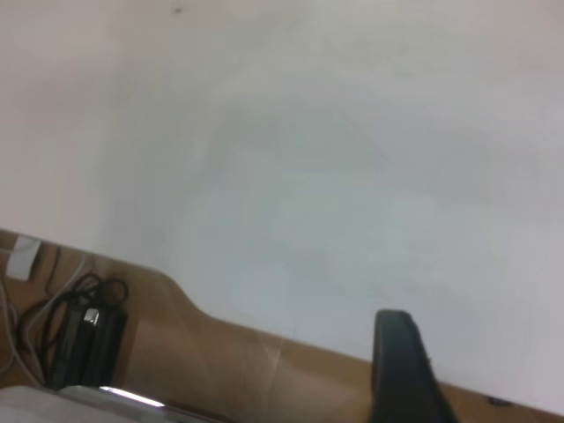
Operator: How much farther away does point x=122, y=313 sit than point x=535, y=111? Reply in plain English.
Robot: The gap is 1045 mm.
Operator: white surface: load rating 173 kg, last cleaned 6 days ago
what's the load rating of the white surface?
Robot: 173 kg
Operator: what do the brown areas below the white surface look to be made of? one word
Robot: cardboard
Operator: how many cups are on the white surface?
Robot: none, I don't see any
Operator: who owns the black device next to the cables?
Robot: can't tell from the photo
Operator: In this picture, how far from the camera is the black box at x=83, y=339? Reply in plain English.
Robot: Somewhere near 1463 mm.
